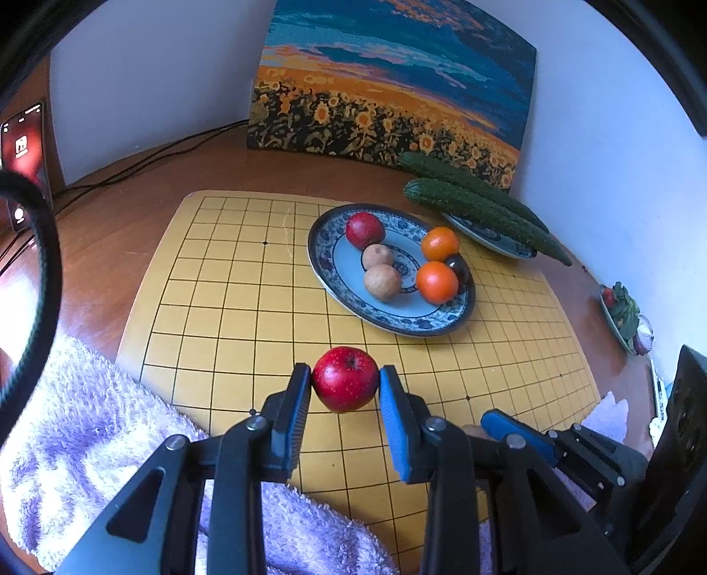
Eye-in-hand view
Taking x to grow rightward, would the offset dx = x_centre - x_object for the yellow grid board at (232, 304) be positive or negative?
positive
Which fits the blank to make this true, closer to or farther from: 'the red apple at (344, 376) is ___ the camera than the sunflower painting at (369, 80)'?
closer to
